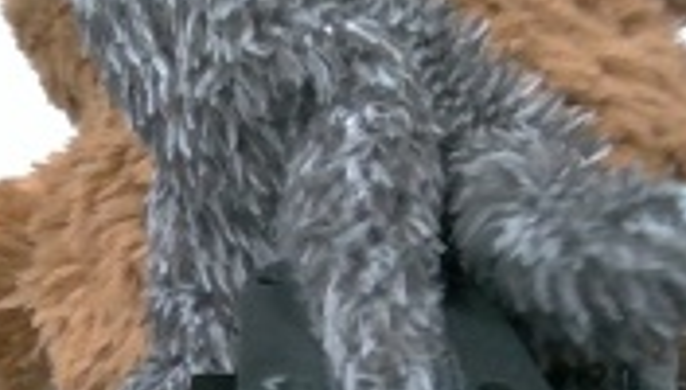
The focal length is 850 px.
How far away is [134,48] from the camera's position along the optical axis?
4.44 inches

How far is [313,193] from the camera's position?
95 mm

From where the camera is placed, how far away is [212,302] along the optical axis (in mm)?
103

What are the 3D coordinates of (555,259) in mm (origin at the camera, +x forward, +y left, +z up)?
(91, -22, -7)

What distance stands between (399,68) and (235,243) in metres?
0.03

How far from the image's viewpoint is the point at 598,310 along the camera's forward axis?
89 mm

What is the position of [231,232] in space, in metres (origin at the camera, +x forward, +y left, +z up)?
(0.107, 0.014, -0.005)

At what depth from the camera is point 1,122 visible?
0.28m

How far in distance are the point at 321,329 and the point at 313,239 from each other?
0.01m

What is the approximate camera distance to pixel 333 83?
104 mm

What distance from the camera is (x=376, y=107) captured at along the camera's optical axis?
0.324 ft

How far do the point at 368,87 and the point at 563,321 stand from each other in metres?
0.04

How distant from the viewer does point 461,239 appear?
0.323 feet

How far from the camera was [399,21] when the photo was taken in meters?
0.12

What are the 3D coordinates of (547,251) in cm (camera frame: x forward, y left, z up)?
(9.2, -2.1, -0.6)
